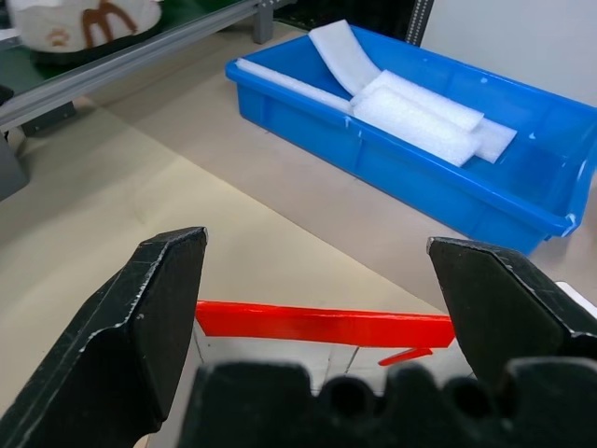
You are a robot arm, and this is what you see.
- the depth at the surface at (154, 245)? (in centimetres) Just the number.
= 7.5
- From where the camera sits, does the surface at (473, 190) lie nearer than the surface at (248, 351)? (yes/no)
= no
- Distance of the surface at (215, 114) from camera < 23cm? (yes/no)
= no
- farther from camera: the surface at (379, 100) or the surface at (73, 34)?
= surface at (379, 100)
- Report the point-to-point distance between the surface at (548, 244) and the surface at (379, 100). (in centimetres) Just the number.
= 22.5
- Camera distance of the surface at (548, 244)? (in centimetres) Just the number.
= 30.7
